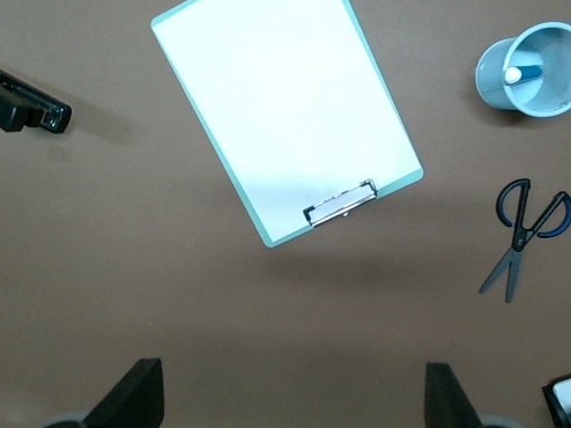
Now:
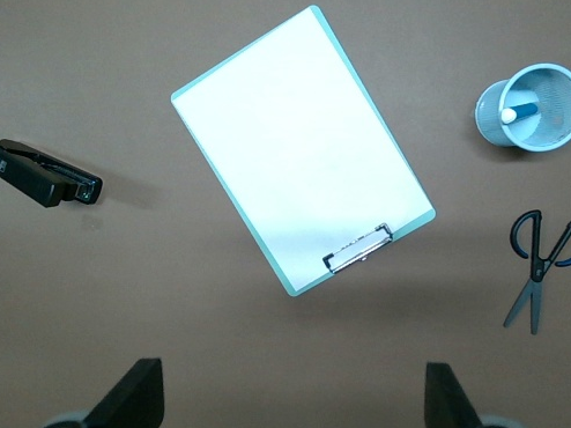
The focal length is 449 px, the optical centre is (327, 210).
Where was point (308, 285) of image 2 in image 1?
[285, 236]
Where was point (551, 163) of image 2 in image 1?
[547, 131]
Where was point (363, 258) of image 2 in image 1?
[345, 213]
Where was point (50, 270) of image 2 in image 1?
[12, 201]
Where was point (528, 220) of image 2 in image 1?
[516, 188]
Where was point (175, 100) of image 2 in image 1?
[155, 26]
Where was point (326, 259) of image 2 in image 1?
[307, 212]
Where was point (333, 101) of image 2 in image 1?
[327, 43]
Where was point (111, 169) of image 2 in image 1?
[82, 97]
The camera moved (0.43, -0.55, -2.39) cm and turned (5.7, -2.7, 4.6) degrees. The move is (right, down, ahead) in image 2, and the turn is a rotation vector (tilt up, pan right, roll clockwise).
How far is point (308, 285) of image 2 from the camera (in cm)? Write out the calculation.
Same point in image 1: (285, 236)
Lens distortion: small
Corrected for the turn = (285, 236) rotated by (-5.7, 2.7, -4.6) degrees = (310, 284)
Parallax in x = 310 - 308 = 2 px, too small to triangulate
Estimated depth ~ 59.8 cm
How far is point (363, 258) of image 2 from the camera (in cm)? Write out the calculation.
Same point in image 1: (345, 213)
Lens distortion: small
Corrected for the turn = (345, 213) rotated by (-5.7, 2.7, -4.6) degrees = (368, 256)
Parallax in x = 368 - 363 = 5 px, too small to triangulate
Estimated depth ~ 58.8 cm
